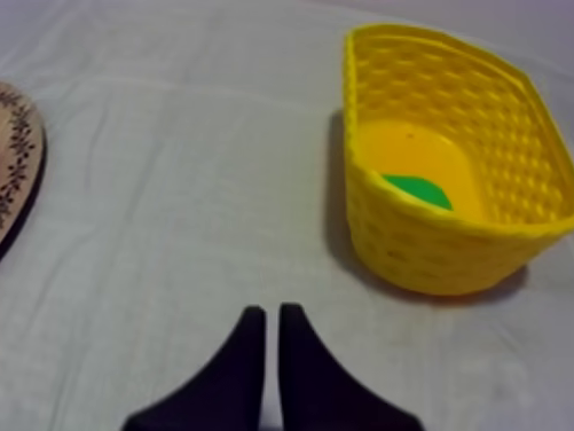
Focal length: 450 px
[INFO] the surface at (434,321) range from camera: 0.304 metres.
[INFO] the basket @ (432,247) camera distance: 0.261 metres.
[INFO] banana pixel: Banana not visible.
